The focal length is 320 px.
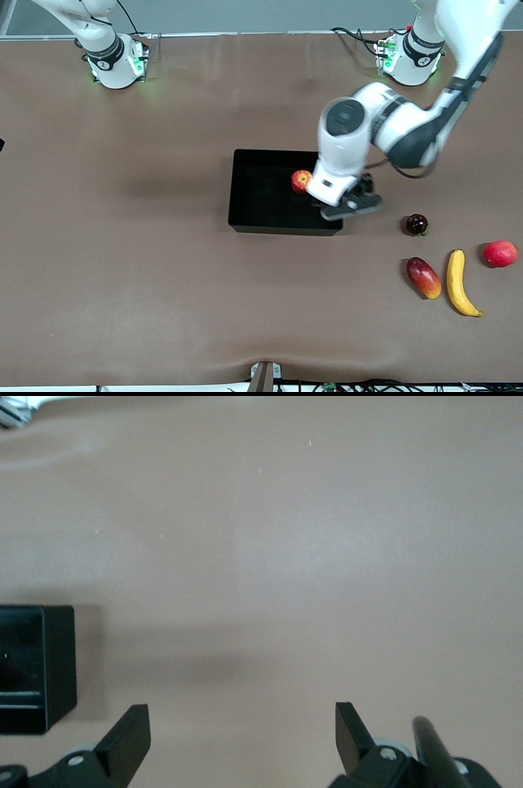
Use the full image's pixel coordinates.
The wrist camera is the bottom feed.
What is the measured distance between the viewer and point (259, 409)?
0.625 metres

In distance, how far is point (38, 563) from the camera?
66.2 cm

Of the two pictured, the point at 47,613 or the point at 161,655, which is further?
the point at 161,655

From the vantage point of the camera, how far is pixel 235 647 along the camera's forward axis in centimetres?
65.1

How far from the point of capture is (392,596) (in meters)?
0.631

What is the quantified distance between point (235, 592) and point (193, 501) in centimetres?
20.4

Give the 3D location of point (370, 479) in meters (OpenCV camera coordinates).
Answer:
(0.211, -0.225, 0.622)

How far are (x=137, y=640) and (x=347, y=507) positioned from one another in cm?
50.8

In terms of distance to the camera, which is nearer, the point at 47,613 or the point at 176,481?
the point at 47,613

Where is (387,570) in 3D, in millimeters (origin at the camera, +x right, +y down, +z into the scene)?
(246, -44, 629)

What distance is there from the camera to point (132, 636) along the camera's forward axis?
2.166 ft

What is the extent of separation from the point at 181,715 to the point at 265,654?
0.222 meters

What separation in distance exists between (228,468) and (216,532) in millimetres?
132

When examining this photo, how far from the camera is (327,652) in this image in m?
0.642

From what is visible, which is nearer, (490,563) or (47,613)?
(47,613)

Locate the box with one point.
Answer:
(37, 670)

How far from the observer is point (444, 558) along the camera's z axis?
2.042 feet

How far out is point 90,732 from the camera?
67.4 cm
